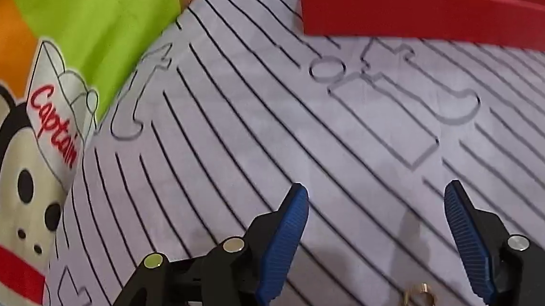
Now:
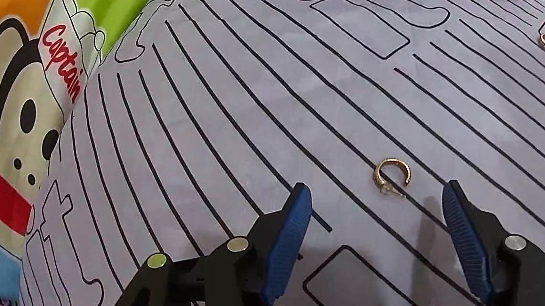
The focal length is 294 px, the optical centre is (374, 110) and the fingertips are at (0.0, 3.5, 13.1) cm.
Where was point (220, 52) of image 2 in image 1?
[228, 147]
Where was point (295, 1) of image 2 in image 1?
[310, 80]
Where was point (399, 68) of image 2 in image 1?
[429, 180]
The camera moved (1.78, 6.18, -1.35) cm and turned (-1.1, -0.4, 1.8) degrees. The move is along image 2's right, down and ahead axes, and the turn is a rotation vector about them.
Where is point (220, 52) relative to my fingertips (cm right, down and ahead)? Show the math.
Match in image 1: (228, 147)
Lens distortion: too large to triangulate
Depth ~ 17.6 cm
Right of the camera ~ -10.4 cm
Down from the camera ~ -3.9 cm
From the fingertips = (right, down, depth) - fingertips = (-10.4, -3.9, 17.6) - (0.0, 3.5, 13.1) = (-10.4, -7.4, 4.5) cm
If I closed now, would that point be between the fingertips? no
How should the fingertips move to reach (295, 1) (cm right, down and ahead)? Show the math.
Match in image 1: (310, 80)
Lens distortion: too large to triangulate
Depth ~ 21.1 cm
Right of the camera ~ -6.1 cm
Down from the camera ~ -8.5 cm
From the fingertips = (right, down, depth) - fingertips = (-6.1, -8.5, 21.1) - (0.0, 3.5, 13.1) = (-6.1, -12.0, 8.0) cm
If I closed now, would that point be between the fingertips? no
